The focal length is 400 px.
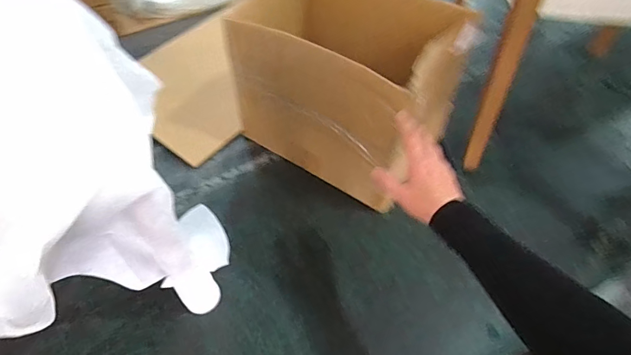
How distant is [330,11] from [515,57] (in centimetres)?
44.7

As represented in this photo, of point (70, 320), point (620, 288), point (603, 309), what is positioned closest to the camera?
point (603, 309)

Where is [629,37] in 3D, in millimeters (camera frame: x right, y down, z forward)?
(799, -361, 1073)

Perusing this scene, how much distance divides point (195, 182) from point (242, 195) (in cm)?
13.3

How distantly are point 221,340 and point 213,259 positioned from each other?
0.482ft

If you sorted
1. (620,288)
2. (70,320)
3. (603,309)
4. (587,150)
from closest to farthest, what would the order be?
(603,309)
(70,320)
(620,288)
(587,150)

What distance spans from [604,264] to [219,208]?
811mm

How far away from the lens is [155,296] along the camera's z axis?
781mm

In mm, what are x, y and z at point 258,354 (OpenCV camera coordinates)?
(-107, 319, 726)

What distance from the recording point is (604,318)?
15.91 inches

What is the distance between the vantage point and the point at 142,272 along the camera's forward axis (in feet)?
2.106

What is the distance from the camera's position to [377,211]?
899 millimetres

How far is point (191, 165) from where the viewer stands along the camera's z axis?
3.257 feet

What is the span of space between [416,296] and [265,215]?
0.356 m

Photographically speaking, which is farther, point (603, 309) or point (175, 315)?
point (175, 315)

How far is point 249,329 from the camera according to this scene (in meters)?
0.754

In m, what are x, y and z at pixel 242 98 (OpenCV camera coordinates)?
(-0.177, -0.190, 0.926)

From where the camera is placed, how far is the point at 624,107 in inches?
44.86

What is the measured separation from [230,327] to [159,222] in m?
0.316

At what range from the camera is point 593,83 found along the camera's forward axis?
1181 millimetres

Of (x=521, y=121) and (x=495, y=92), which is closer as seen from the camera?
(x=495, y=92)

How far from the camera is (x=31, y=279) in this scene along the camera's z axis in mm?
324

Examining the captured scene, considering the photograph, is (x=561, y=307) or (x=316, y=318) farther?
(x=316, y=318)
